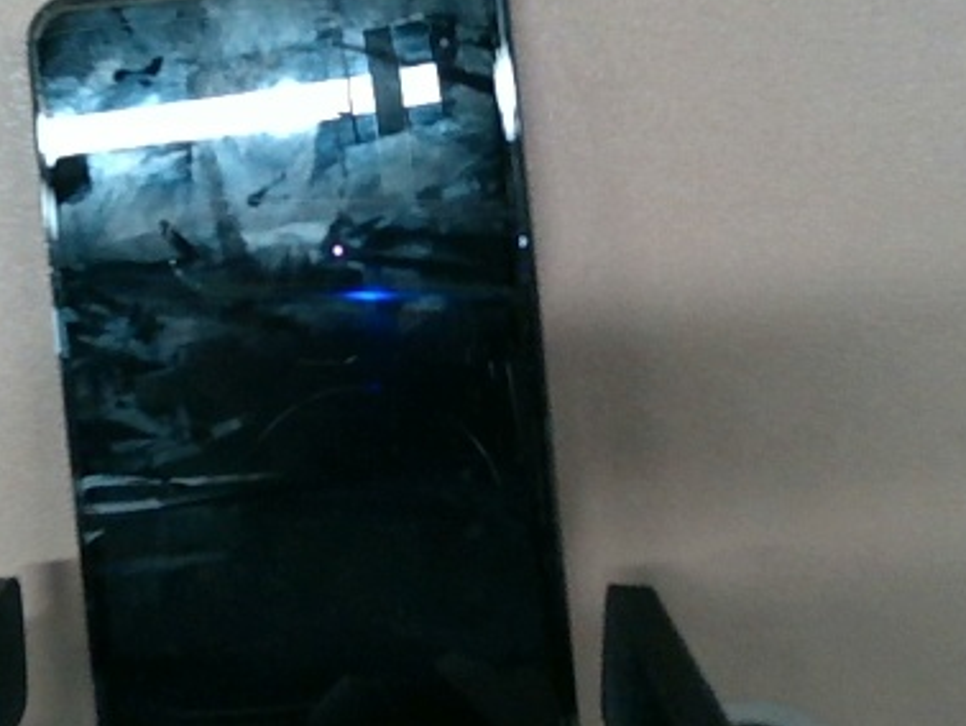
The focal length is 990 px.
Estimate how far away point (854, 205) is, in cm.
15.7
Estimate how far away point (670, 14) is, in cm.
15.6
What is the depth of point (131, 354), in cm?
14.5
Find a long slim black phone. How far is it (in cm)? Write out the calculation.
Pixel: (287, 208)
Edge pixels: (72, 451), (545, 401)
Span in pixels = √((545 − 72)² + (451 − 401)²) = 476 px
Physical span ≈ 7.0 cm
Distance = focal length × physical span ÷ span in pixels = 990 × 7.0 ÷ 476 = 14.6 cm
